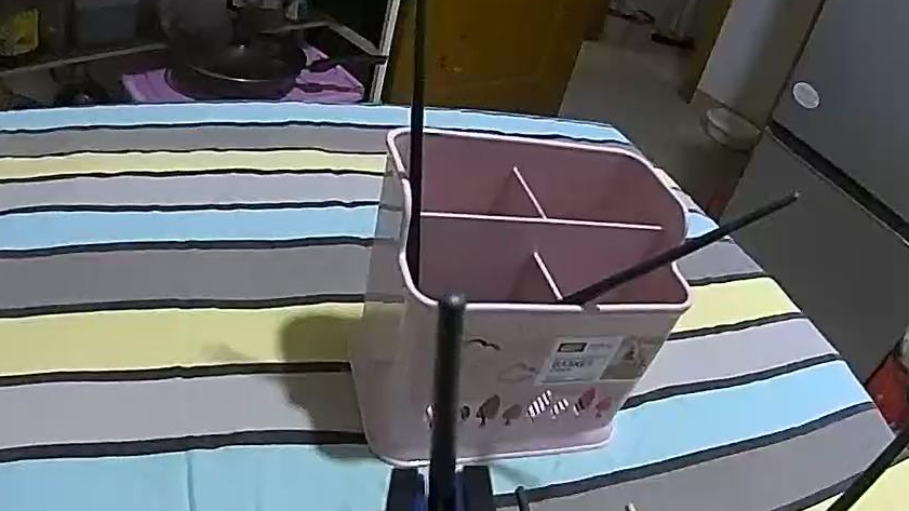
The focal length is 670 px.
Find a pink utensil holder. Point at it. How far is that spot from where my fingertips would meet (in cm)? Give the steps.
Where the fingertips would meet: pixel (434, 488), depth ≈ 13.1 cm
Pink utensil holder: pixel (525, 218), depth ≈ 30.6 cm
Forward = object depth − fingertip depth = 30.6 − 13.1 = 17.5 cm
Right of the fingertips ≈ 4.2 cm
Down from the fingertips ≈ -7.9 cm
Distance = √(forward² + right² + down²) = √(17.5² + 4.2² + (-7.9)²) = 19.7 cm
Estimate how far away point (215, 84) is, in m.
1.318
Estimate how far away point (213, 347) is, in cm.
36.0
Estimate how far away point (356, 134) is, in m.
0.589
